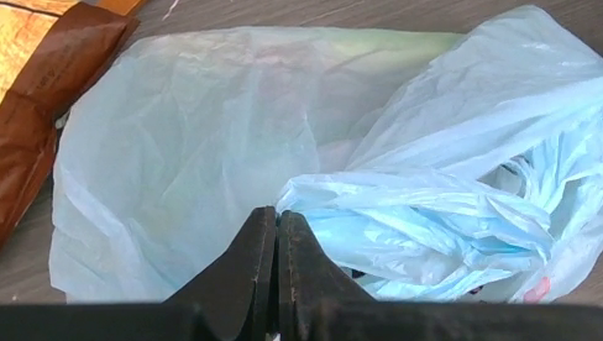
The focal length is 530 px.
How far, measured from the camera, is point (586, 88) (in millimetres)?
233

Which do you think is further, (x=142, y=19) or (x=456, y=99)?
(x=142, y=19)

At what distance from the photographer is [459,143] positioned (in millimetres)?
225

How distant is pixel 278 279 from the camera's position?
0.102 metres

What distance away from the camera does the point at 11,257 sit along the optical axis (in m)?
0.331

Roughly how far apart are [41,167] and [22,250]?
66 millimetres

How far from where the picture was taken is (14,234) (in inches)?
13.13

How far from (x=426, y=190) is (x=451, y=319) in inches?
6.14

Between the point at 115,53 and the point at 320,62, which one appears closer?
the point at 115,53

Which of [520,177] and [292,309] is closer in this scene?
[292,309]

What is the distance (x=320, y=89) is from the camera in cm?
34.7

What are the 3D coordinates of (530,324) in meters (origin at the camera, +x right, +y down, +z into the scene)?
(0.014, 0.010, 0.034)

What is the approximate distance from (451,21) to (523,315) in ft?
1.322

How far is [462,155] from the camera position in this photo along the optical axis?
8.94 inches

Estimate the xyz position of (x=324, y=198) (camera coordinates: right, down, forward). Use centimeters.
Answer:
(0.7, 0.9, 17.4)

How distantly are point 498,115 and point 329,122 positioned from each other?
134 millimetres

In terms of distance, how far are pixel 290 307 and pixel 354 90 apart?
0.283 metres

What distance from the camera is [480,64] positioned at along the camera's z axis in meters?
0.264

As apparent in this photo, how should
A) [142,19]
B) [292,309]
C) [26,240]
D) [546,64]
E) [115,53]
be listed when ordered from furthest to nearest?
[142,19]
[26,240]
[115,53]
[546,64]
[292,309]

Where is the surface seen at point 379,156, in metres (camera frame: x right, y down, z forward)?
(0.033, -0.006, 0.227)

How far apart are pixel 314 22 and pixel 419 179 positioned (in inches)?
9.18

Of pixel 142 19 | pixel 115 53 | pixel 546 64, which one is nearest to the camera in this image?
pixel 546 64

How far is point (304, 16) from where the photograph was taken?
1.278 feet
